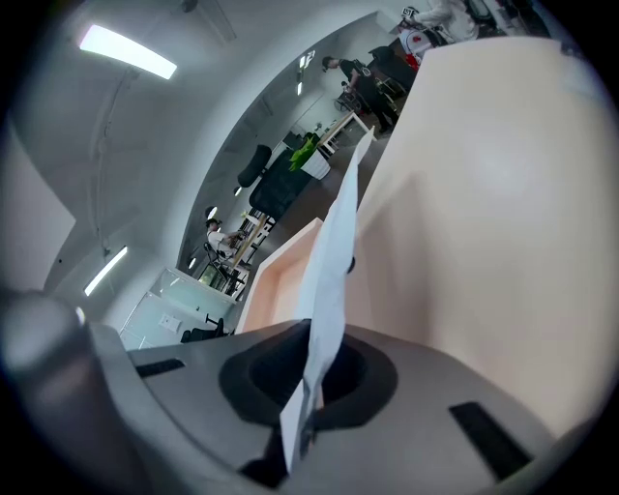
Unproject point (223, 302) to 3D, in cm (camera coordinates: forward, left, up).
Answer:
(391.8, 271.5, -164.9)

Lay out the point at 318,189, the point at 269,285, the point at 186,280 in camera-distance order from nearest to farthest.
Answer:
the point at 269,285
the point at 318,189
the point at 186,280

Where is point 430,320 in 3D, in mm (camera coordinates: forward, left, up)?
(97, -101, -62)

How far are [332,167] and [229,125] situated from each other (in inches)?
106.25

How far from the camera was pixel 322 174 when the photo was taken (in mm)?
553

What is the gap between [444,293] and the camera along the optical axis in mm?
98

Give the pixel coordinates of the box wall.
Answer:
(484,242)

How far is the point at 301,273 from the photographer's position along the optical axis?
291 millimetres

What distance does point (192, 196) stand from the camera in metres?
2.43

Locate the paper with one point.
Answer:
[334,261]

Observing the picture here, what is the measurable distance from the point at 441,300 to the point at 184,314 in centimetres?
462.7

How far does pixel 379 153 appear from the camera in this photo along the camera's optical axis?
1.117ft

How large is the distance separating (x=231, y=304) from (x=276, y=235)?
4438 mm

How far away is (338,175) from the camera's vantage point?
0.45 m

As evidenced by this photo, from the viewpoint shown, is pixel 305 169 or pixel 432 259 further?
pixel 305 169

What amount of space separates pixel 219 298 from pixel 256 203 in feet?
13.54

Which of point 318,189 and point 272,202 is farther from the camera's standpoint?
point 272,202

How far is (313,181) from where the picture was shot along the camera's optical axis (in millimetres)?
663

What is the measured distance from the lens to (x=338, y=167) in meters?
0.51
